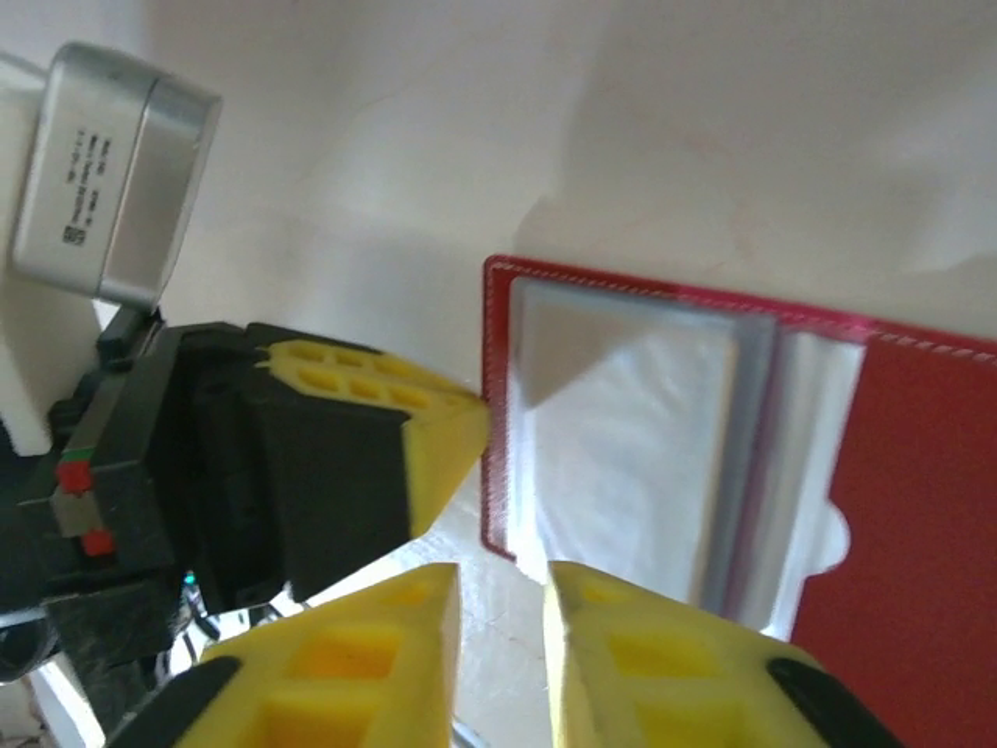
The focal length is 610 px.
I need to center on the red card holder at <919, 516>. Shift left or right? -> right
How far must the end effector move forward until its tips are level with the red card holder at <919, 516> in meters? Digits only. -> 0.029
